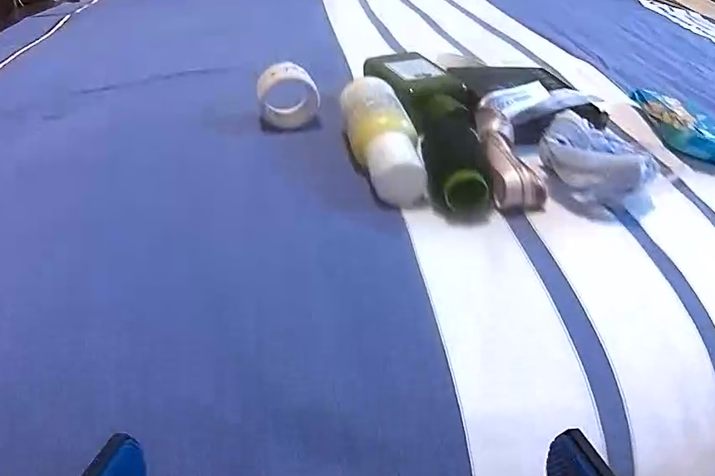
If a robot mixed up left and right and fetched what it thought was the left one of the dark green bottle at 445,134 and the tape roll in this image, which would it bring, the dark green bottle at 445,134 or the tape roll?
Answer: The dark green bottle
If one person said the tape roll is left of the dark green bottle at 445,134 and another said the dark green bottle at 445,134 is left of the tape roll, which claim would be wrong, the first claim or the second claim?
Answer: The second claim
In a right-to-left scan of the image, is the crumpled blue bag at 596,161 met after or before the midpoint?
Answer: Before
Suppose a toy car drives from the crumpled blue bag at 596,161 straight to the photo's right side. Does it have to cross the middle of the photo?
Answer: No
